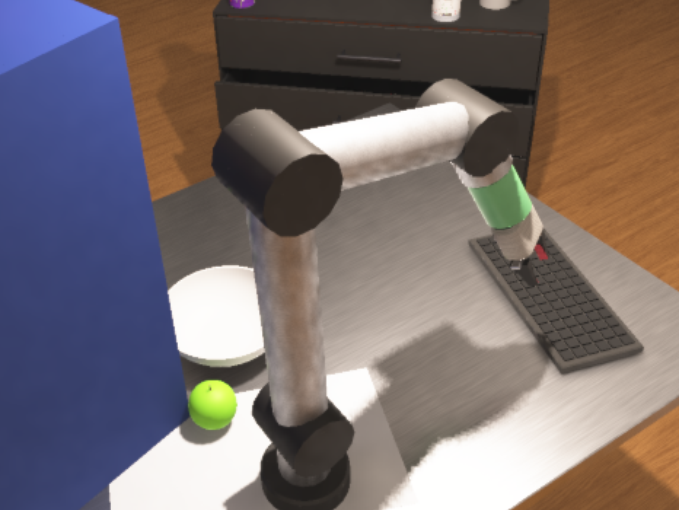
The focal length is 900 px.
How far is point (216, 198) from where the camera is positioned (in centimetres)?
164.6

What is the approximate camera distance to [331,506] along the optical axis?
3.748 ft

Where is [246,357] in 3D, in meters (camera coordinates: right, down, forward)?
(-0.133, 0.147, 1.284)

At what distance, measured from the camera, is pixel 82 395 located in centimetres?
106.1

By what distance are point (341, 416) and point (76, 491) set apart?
0.358 metres

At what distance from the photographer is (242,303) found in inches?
55.89

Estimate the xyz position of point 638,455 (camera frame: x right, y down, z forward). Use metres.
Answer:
(0.679, 0.456, 2.148)

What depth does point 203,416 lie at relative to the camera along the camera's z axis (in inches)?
47.65

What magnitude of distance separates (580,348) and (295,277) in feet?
1.953

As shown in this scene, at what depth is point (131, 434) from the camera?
1.174m

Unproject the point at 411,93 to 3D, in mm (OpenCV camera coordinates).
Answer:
(192, -432, 2421)

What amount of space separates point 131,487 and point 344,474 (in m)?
0.282

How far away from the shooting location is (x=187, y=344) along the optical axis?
1355 millimetres

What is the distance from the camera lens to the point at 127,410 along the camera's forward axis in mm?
1144

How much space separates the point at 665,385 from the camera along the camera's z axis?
4.294ft
